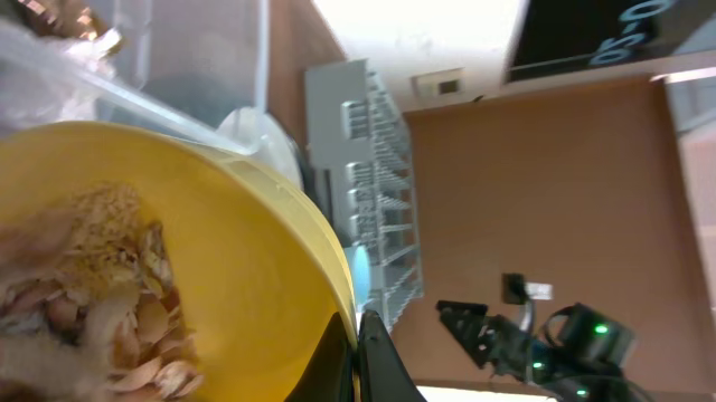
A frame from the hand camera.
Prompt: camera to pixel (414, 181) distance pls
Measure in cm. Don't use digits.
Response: One hundred five centimetres.

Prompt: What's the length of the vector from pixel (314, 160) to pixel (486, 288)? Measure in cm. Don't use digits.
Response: Sixty-eight centimetres.

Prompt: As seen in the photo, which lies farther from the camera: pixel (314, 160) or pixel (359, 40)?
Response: Pixel (359, 40).

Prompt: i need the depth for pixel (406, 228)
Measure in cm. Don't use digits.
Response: Eighty-eight centimetres.

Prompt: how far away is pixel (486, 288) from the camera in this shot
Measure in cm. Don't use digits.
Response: One hundred centimetres.

